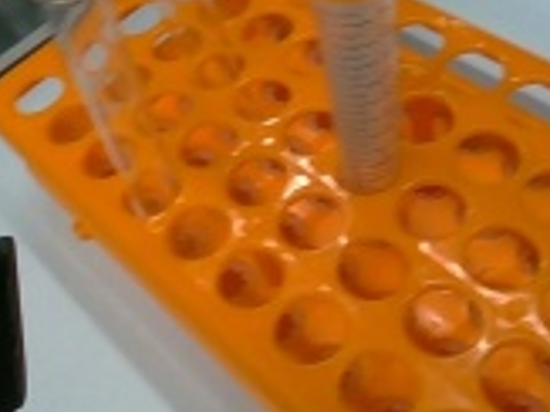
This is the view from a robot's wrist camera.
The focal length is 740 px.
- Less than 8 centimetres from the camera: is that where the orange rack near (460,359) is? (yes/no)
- no
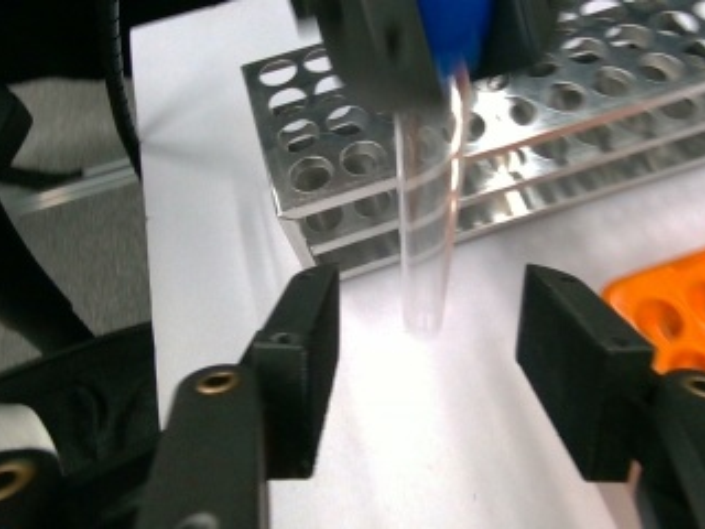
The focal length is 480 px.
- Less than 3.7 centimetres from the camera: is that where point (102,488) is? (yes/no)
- no
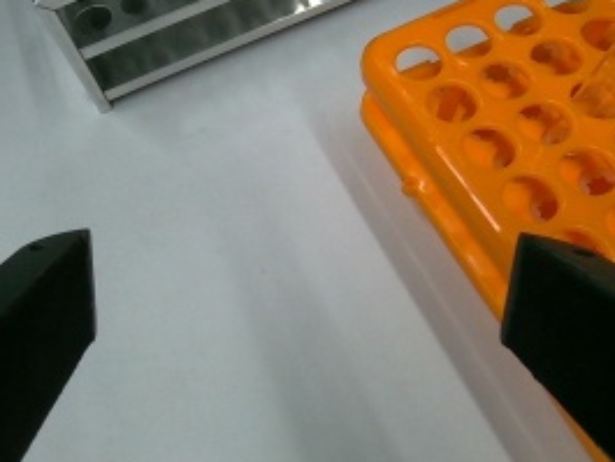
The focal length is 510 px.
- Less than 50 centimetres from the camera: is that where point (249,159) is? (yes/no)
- yes
